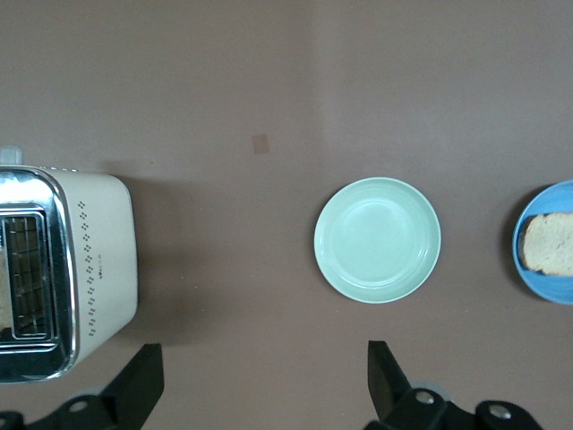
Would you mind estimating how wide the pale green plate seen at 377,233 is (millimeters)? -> 198 millimetres.
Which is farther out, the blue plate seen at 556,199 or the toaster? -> The blue plate.
